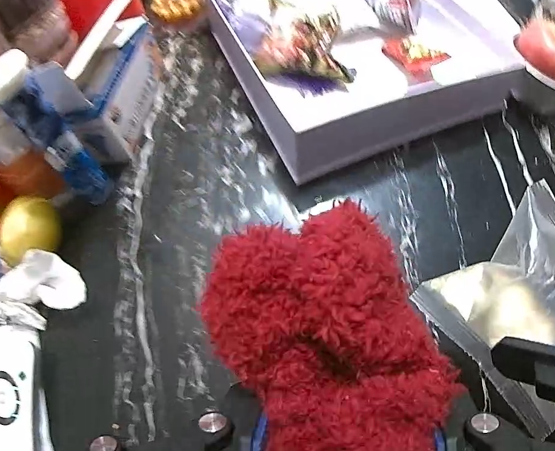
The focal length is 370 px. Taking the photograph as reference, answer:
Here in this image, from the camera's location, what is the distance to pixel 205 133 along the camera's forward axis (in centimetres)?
30.2

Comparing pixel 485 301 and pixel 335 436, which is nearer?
pixel 335 436

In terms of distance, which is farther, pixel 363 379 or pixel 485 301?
pixel 485 301

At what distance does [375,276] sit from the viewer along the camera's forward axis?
0.272ft

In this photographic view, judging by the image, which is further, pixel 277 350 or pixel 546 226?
pixel 546 226

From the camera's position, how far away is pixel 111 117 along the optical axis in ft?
0.850

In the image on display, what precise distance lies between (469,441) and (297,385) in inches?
1.61

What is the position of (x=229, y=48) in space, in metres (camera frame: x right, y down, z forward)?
(-0.048, -0.158, 0.307)

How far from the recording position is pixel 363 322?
7.5cm

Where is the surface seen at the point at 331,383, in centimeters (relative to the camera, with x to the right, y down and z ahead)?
(1.1, 3.3, 7.3)

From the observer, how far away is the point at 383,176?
270mm

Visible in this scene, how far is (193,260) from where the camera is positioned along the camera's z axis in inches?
10.02

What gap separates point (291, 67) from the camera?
11.56 inches

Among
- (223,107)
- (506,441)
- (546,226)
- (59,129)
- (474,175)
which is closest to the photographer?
(506,441)

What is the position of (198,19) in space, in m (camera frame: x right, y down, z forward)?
(-0.096, -0.228, 0.364)

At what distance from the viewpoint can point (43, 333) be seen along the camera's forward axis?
0.789 feet

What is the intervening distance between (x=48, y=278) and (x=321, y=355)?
246 millimetres

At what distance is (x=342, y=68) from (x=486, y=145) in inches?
5.53

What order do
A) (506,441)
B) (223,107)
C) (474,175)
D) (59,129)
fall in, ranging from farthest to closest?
(223,107)
(474,175)
(59,129)
(506,441)

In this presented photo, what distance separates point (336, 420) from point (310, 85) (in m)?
0.293

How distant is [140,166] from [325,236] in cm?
24.8

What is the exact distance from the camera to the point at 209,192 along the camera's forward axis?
0.909ft

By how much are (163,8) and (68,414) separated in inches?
15.85
